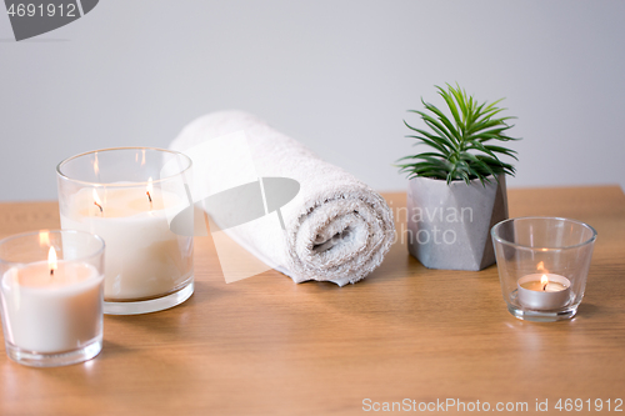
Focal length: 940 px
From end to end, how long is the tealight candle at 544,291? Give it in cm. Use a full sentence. Taking its longest dimension, the tealight candle at 544,291 measures about 3.7 centimetres.
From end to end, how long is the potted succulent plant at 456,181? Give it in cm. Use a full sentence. Taking its longest dimension, the potted succulent plant at 456,181 measures about 14.3 centimetres.
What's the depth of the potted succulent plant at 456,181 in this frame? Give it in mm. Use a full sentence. The camera sees the potted succulent plant at 456,181 at a depth of 746 millimetres.
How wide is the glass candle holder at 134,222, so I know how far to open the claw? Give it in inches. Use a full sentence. The real-world width of the glass candle holder at 134,222 is close to 3.7 inches.
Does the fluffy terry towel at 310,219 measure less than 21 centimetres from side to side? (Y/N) Y
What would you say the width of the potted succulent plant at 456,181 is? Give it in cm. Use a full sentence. In reality, the potted succulent plant at 456,181 is 8.6 centimetres wide.
